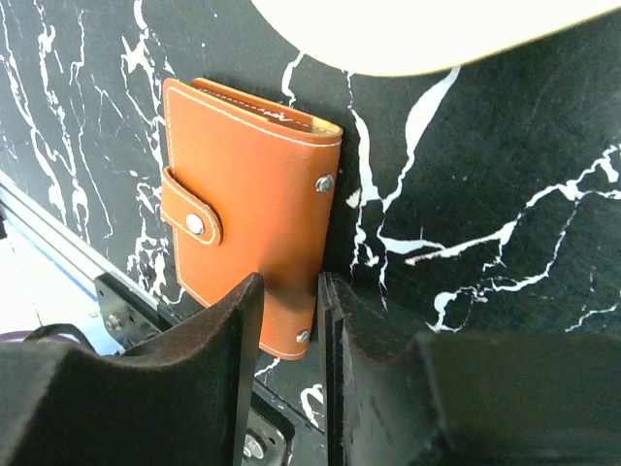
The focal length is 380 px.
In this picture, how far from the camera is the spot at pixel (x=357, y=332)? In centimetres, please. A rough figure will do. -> about 8 cm
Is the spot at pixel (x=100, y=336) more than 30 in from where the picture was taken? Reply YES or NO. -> NO
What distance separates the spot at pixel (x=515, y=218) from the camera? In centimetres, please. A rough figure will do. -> about 10 cm
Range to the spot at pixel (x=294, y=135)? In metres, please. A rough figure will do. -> about 0.11 m
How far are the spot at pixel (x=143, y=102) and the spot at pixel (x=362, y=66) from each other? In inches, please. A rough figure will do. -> about 6 in
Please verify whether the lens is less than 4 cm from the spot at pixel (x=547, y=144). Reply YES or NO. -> NO
